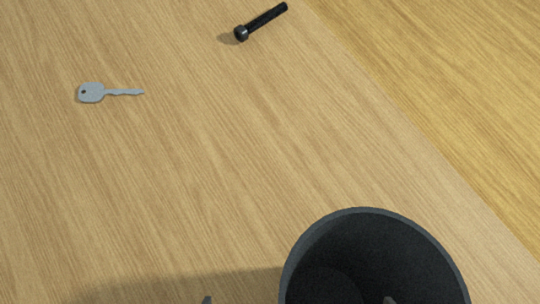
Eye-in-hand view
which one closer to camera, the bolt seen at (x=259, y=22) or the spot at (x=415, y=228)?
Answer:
the spot at (x=415, y=228)
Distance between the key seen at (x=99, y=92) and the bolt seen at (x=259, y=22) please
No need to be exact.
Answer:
158 millimetres
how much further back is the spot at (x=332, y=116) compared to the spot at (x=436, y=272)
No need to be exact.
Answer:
137 millimetres
